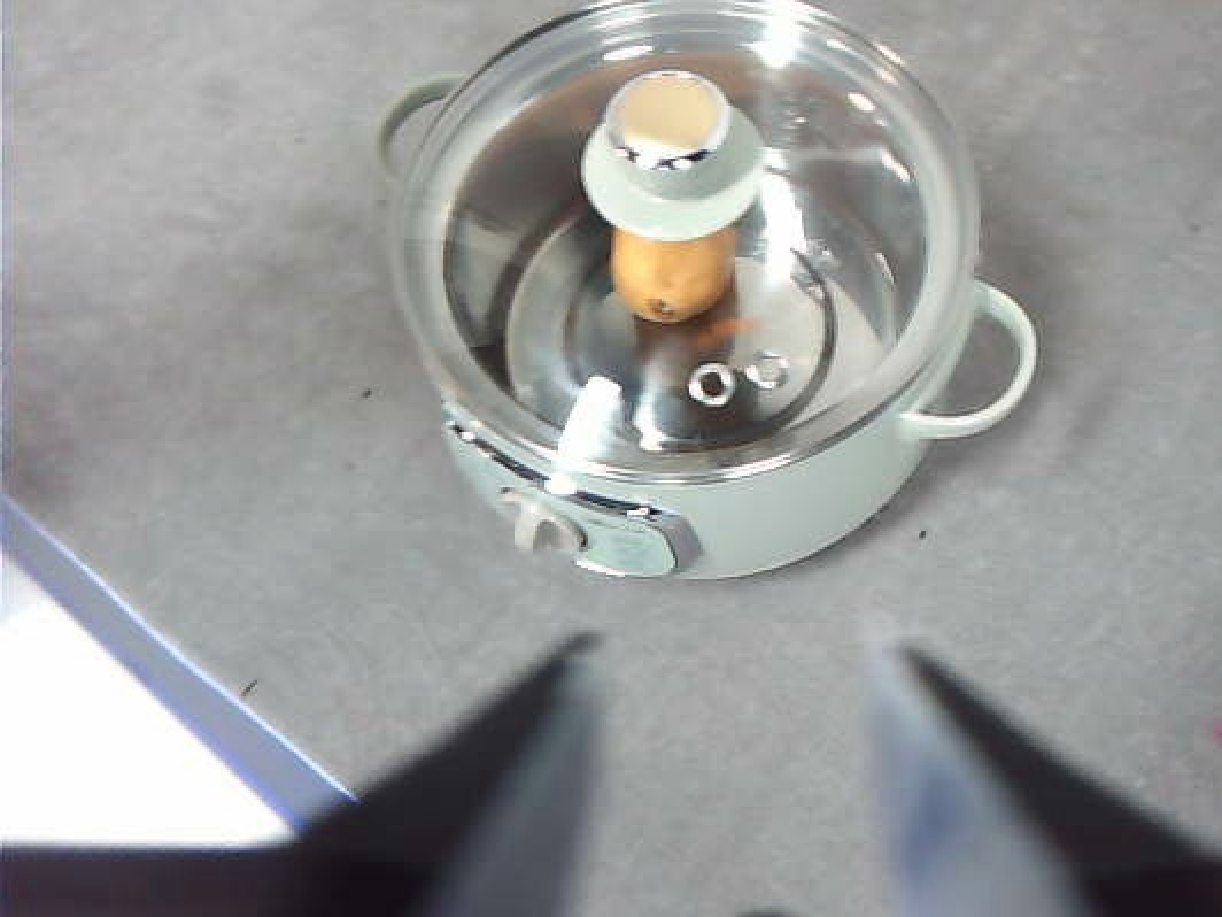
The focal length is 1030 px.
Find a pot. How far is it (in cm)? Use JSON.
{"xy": [736, 513], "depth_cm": 40.8}
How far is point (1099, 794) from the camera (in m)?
0.089
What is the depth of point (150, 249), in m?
0.590
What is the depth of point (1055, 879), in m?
0.078
